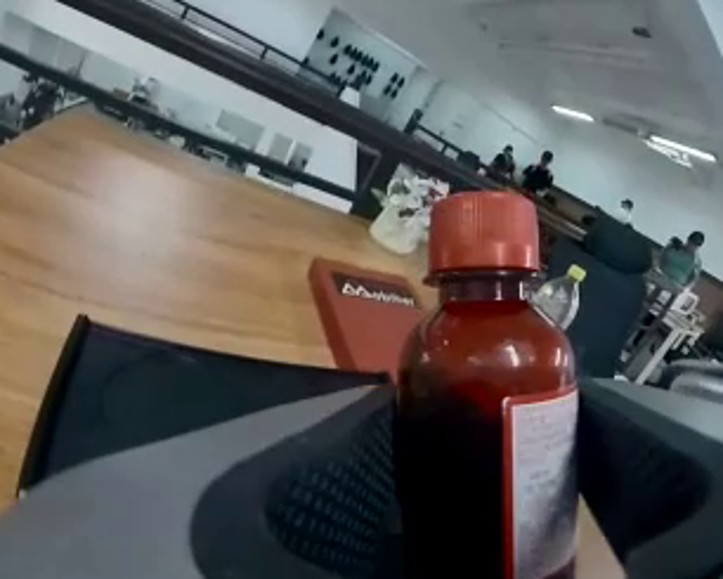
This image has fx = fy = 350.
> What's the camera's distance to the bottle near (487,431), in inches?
3.4 in
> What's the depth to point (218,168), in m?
0.727 m
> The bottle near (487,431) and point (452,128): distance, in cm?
657.3 cm
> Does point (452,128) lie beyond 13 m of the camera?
No
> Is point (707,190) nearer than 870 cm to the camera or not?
Yes
